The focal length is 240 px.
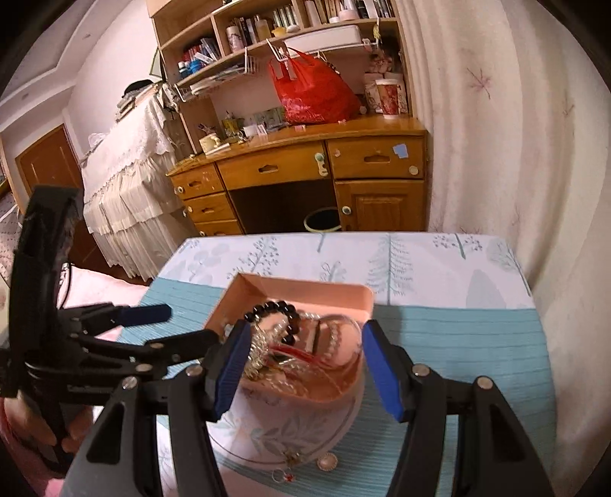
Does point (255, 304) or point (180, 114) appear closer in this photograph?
point (255, 304)

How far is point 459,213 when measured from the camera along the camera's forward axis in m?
0.430

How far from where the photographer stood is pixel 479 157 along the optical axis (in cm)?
32.3

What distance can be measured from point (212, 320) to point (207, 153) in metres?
1.013

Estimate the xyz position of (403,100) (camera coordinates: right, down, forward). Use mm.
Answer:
(402, -682, 746)

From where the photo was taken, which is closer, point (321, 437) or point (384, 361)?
point (384, 361)

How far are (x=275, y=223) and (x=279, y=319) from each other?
3.771 feet

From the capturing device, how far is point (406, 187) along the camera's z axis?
0.750 metres

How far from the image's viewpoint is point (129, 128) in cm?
95.1

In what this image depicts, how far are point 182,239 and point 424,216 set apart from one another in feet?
4.183

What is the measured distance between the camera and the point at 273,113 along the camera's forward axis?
1.160 m

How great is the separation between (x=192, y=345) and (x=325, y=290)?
16.4 cm

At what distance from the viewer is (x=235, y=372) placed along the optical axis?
0.086 metres

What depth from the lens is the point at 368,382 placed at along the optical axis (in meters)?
0.205

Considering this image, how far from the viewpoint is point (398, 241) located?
0.343 meters

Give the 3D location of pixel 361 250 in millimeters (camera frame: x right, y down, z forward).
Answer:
(82, -18, 346)

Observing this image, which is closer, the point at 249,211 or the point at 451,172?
the point at 451,172
